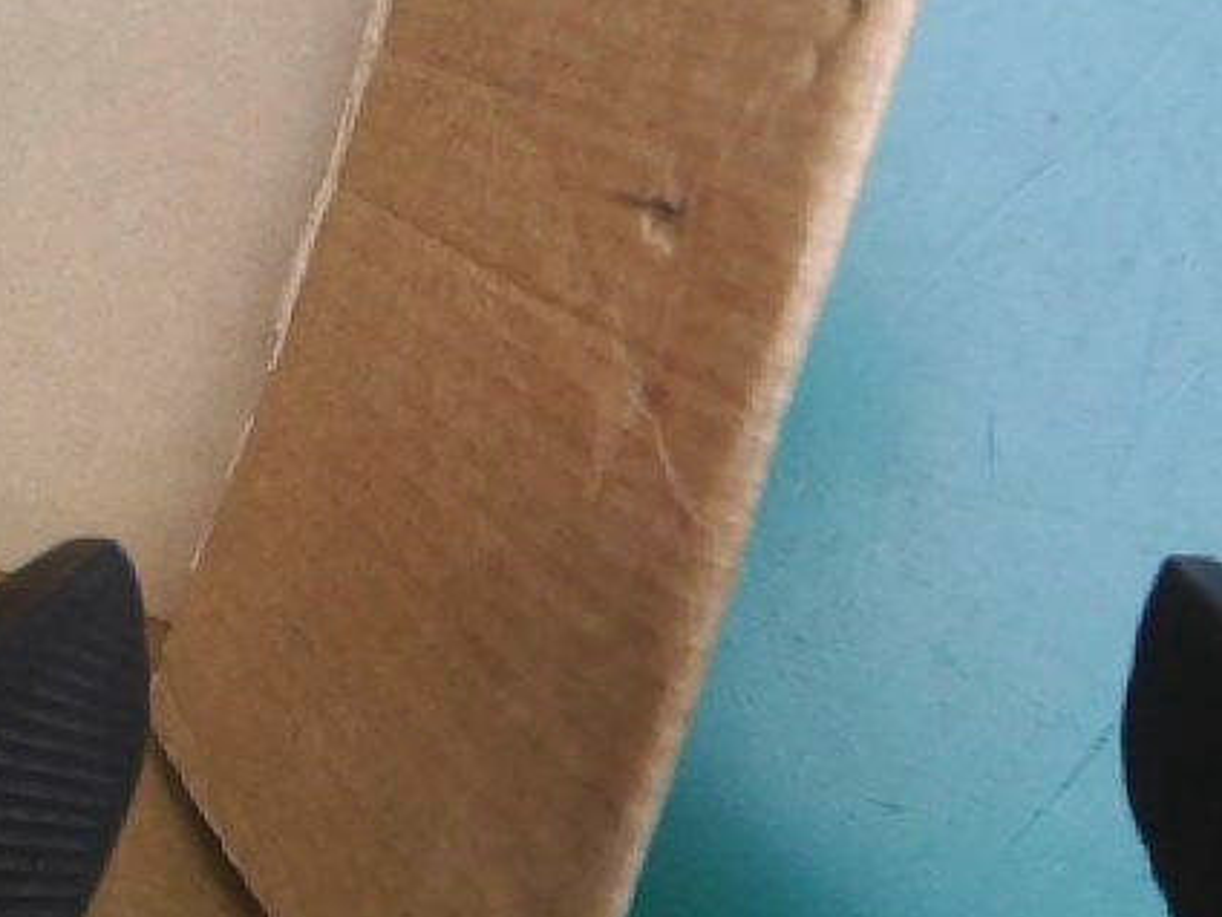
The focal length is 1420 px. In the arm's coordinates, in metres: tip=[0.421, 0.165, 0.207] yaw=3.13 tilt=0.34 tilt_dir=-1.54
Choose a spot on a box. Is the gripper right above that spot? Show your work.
Box: at (24, 209)
Spot straight below the gripper: (640, 605)
Gap right in the image ≈ -0.102 m
Gap up in the image ≈ 0.039 m
Image right, in the arm's axes = (cos(yaw), sin(yaw)) = (cos(3.13), sin(3.13)) = (-1.000, 0.012)
Image up, in the arm's axes = (-sin(yaw), cos(yaw)) = (-0.012, -1.000)
Move = gap right × image right + gap up × image up = -0.102 × (-1.000, 0.012) + 0.039 × (-0.012, -1.000) = (0.102, -0.040) m
New position = tip + move = (0.421, 0.165) + (0.102, -0.040) = (0.523, 0.125) m
Length of the move = √(0.102² + (-0.040)²) = 0.110 m
Lined up (within 0.02 m)? 0.110 ≥ 0.02, so no
